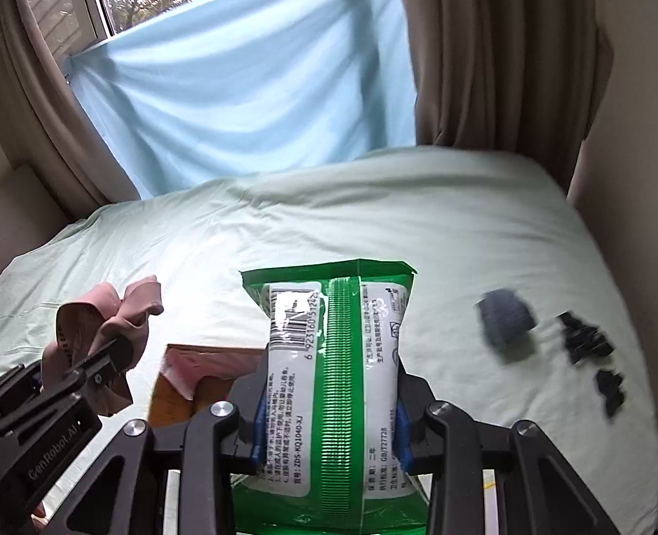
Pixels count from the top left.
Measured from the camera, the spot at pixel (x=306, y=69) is 77.9 centimetres away.
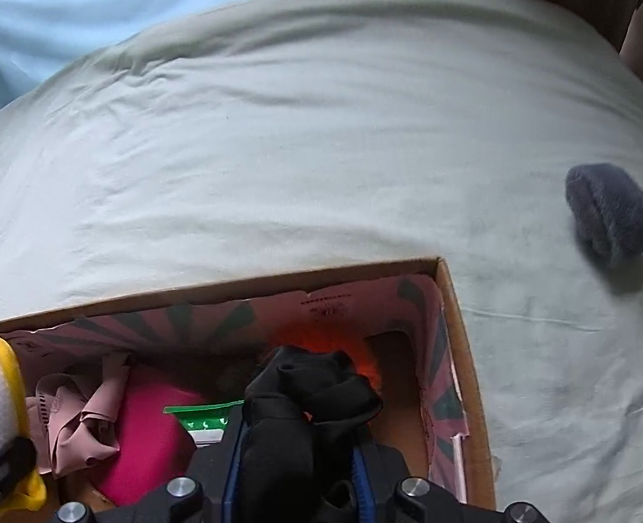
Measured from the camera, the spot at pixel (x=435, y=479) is 17.9 centimetres away.
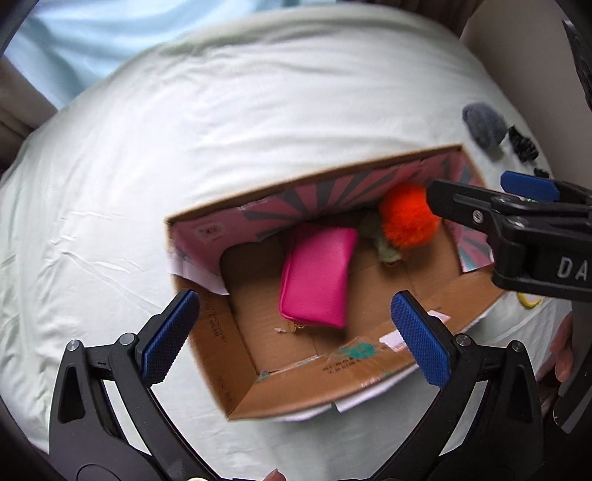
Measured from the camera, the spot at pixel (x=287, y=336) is 22.9 centimetres away.
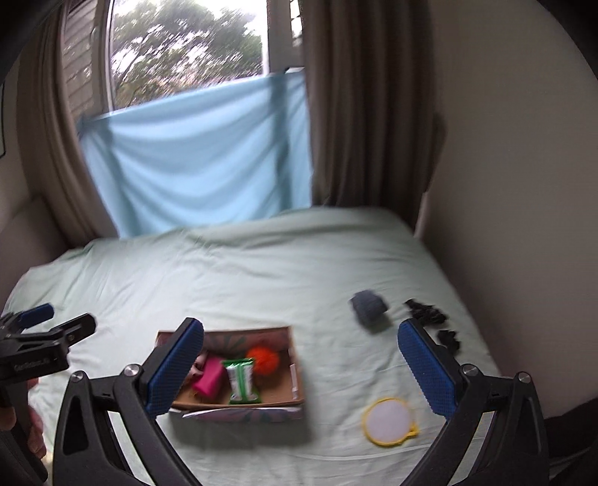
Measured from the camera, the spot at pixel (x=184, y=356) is 8.4 centimetres away.
